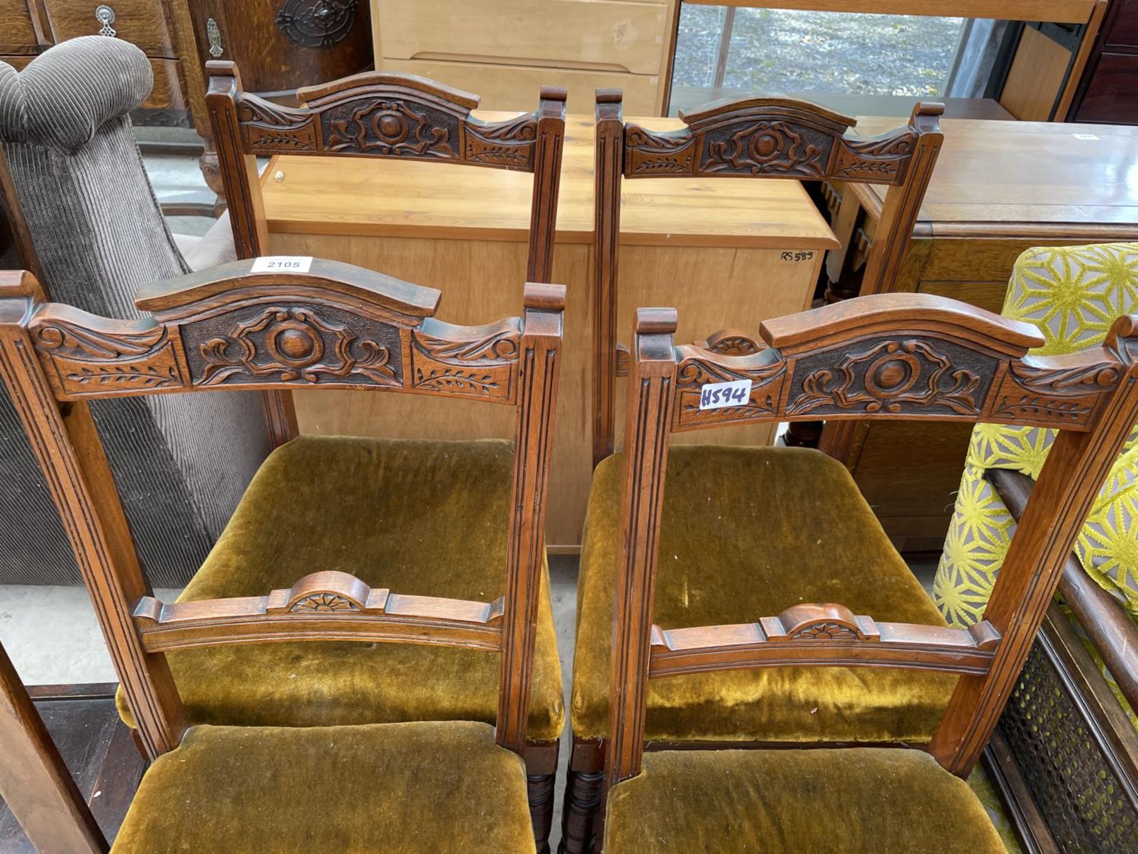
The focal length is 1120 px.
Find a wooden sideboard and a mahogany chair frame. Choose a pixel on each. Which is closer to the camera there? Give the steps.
Wooden sideboard: pixel (485, 273), depth ≈ 143.1 cm
Mahogany chair frame: pixel (377, 134), depth ≈ 123.0 cm
Compare the depths: 123.0 < 143.1
Answer: mahogany chair frame
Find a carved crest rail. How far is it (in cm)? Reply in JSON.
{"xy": [278, 341], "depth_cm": 84.9}
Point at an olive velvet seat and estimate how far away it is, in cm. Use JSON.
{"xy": [378, 545], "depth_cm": 121.4}
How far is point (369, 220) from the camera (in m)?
1.376
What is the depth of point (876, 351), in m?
0.841
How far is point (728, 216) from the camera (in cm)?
144.0
